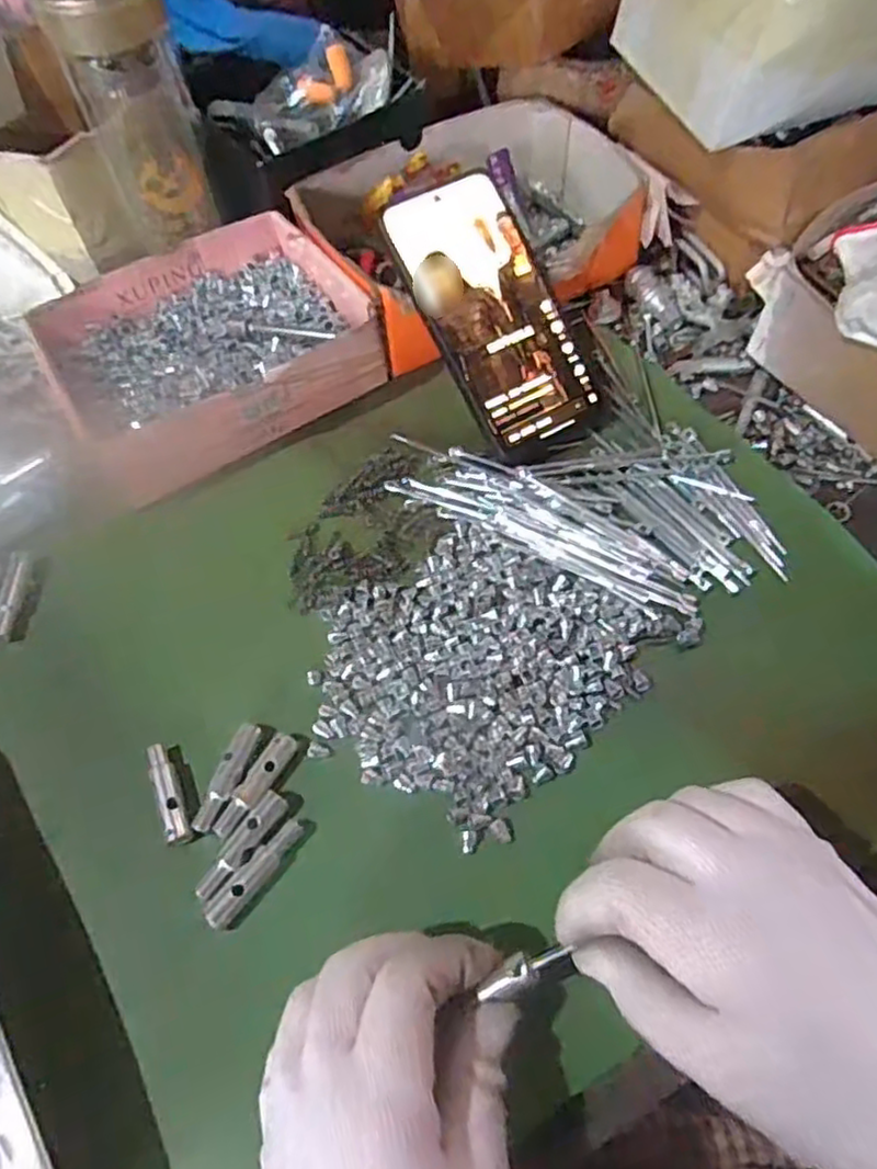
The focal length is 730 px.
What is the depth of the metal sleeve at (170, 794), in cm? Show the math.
Edges: (157, 743), (180, 845)
Physical span parallel to the image plane ≈ 4.7 cm
Span in the image = √((180 - 157)² + (845 - 743)²) = 105 px
Depth = focal length × physical span / span in the image = 730 × 4.7 / 105 = 32.7 cm
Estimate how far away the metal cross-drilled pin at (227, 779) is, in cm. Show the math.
Edges: (255, 724), (198, 834)
Physical span parallel to the image plane ≈ 5.6 cm
Span in the image = √((255 - 198)² + (834 - 724)²) = 124 px
Depth = focal length × physical span / span in the image = 730 × 5.6 / 124 = 33.0 cm
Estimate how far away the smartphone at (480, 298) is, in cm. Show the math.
Edges: (428, 189), (560, 448)
Physical span parallel to the image plane ≈ 16.4 cm
Span in the image = √((560 - 428)² + (448 - 189)²) = 291 px
Depth = focal length × physical span / span in the image = 730 × 16.4 / 291 = 41.1 cm
